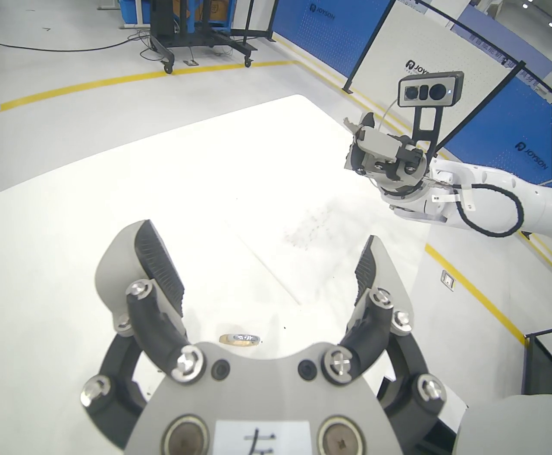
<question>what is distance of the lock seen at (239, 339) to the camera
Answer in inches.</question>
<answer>About 10.8 inches.</answer>
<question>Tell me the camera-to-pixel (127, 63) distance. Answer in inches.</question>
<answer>69.7 inches.</answer>
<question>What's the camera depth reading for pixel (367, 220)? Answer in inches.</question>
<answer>Close to 18.9 inches.</answer>
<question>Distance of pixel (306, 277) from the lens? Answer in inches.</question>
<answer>14.0 inches from the camera.</answer>
